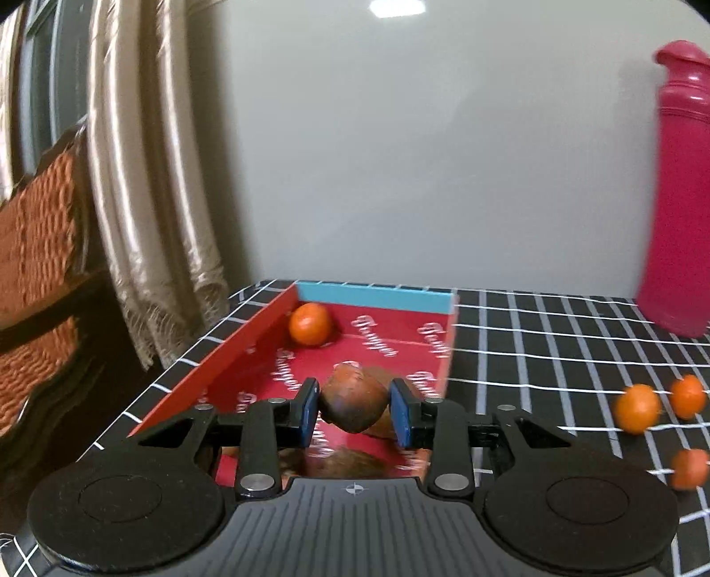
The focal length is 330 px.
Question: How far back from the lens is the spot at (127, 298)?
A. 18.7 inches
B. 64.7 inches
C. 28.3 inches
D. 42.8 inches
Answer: A

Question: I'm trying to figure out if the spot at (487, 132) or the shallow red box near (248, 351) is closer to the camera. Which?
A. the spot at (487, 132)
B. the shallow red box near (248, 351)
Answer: B

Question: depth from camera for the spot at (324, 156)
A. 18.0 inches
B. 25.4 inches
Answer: A

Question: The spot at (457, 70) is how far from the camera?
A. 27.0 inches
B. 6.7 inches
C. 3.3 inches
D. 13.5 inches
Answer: D

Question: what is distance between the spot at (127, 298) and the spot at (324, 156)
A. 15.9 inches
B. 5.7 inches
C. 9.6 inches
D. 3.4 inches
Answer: A

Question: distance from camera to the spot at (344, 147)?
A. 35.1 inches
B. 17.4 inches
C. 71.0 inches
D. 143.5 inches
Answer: B

